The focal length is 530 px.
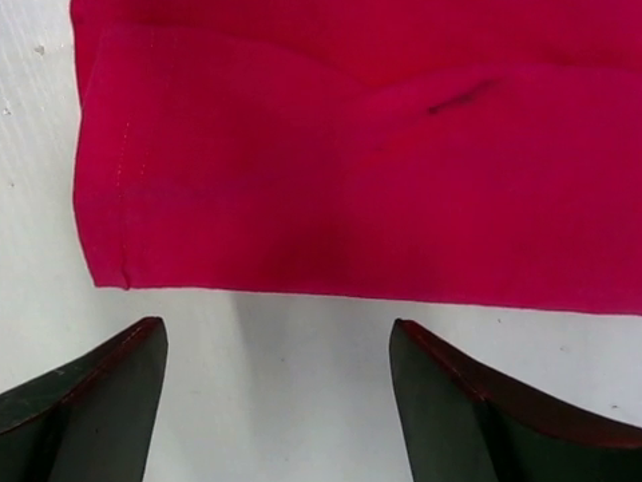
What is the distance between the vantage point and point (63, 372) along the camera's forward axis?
9.6 centimetres

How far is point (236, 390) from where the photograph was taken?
0.211 m

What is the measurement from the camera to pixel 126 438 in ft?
0.357

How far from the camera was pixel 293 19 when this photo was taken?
6.49 inches

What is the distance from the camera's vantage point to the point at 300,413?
0.707 ft

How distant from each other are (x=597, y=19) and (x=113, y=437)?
17.7 centimetres

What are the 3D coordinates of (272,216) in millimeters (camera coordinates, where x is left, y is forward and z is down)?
(17, 182, -9)

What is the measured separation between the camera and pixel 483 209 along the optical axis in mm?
186

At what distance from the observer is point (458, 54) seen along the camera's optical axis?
0.171 m

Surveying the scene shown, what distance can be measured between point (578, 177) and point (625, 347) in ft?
0.243

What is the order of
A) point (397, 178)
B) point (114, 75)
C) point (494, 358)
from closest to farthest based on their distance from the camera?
point (114, 75) < point (397, 178) < point (494, 358)

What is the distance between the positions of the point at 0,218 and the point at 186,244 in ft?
0.239

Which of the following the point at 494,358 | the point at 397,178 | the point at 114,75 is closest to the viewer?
the point at 114,75

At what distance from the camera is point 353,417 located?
0.217m

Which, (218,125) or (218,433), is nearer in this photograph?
(218,125)

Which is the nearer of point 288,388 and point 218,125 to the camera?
point 218,125

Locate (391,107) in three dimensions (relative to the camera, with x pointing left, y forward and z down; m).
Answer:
(-0.022, 0.173, -0.043)

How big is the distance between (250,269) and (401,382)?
75 mm

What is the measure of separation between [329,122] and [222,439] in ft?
0.454

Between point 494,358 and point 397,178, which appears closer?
point 397,178

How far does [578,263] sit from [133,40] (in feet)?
0.552

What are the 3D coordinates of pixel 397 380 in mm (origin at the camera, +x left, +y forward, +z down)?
(-20, 140, 37)

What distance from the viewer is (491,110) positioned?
176 mm
